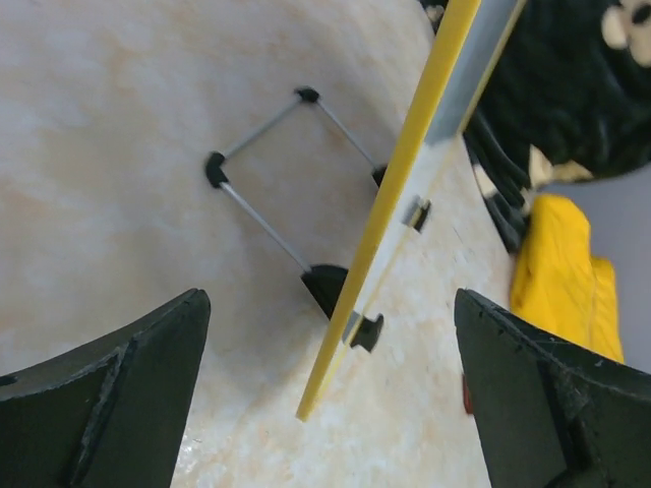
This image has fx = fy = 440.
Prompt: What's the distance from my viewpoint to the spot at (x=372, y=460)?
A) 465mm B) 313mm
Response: B)

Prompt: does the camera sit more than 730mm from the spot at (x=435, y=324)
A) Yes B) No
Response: B)

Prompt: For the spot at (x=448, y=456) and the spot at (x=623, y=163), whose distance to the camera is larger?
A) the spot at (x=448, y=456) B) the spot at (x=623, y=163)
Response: B)

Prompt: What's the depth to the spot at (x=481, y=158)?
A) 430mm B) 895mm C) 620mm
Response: C)

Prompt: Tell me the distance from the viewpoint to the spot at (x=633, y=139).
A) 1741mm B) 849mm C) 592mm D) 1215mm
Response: C)

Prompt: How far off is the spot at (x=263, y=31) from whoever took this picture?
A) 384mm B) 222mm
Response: A)

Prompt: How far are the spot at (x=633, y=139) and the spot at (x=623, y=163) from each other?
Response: 36mm.

